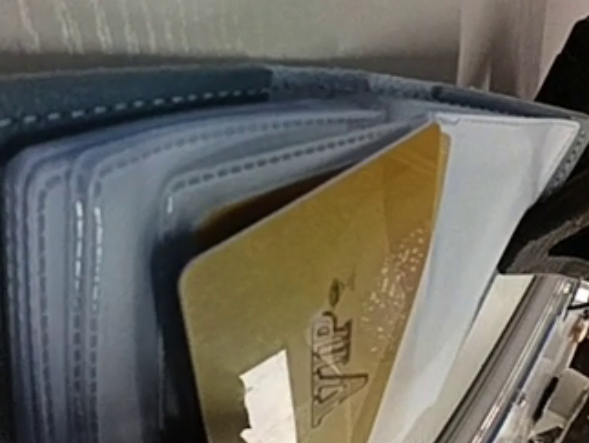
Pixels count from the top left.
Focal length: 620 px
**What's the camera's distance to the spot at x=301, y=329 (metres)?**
Depth: 0.092 metres.

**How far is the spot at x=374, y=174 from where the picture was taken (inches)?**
Around 3.6 inches.

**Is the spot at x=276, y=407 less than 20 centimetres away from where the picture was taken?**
Yes.

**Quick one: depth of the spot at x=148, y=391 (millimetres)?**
Close to 77 millimetres.

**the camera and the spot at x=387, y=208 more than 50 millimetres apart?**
Yes.

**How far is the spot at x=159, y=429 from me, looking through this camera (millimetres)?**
It's 81 millimetres away.

